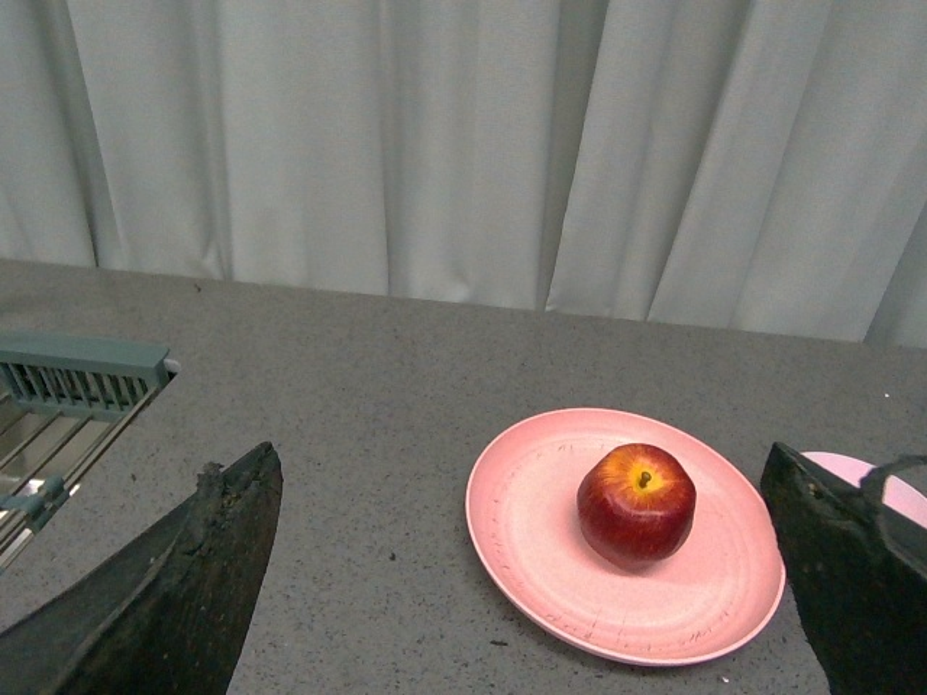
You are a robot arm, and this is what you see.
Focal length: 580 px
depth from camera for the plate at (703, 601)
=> 392 mm.
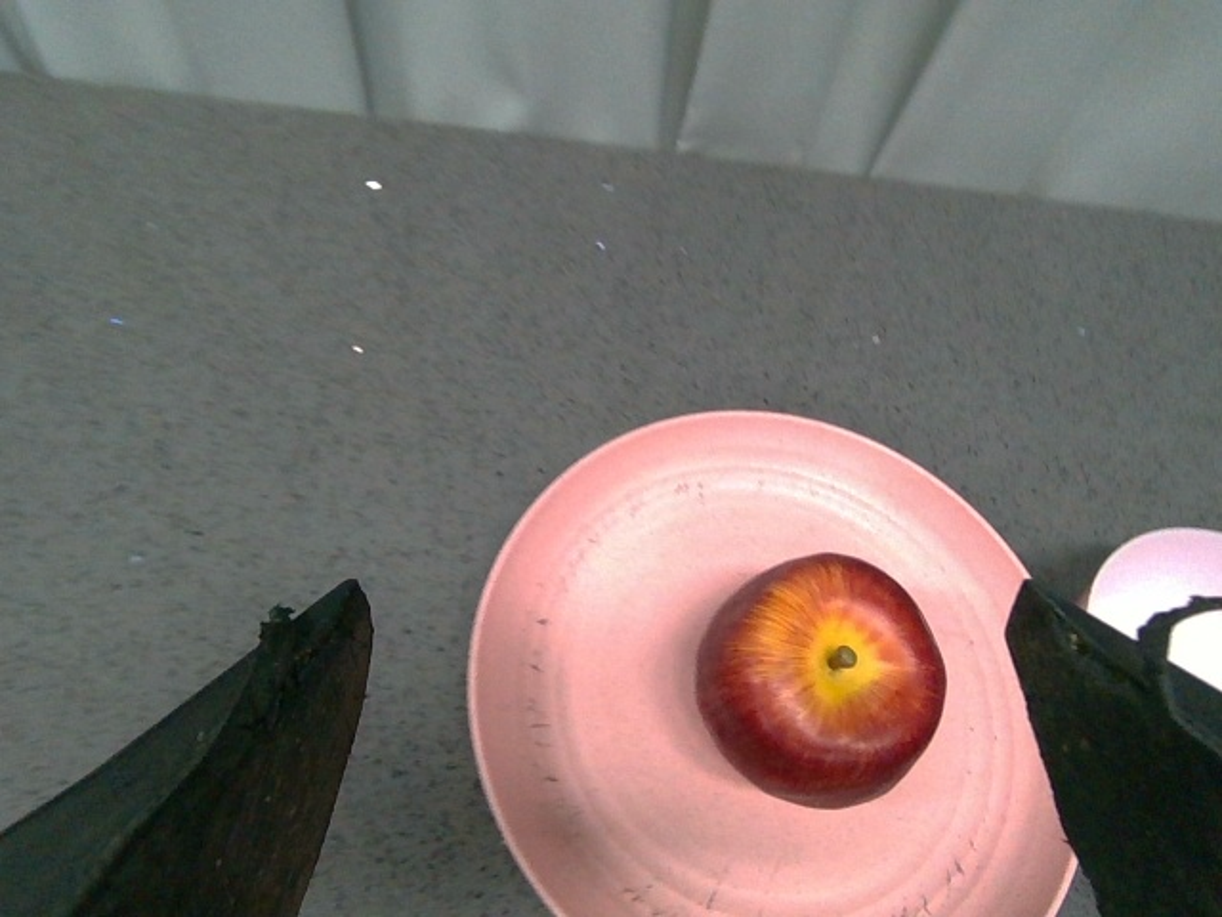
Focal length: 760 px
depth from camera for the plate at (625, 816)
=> 273 mm.
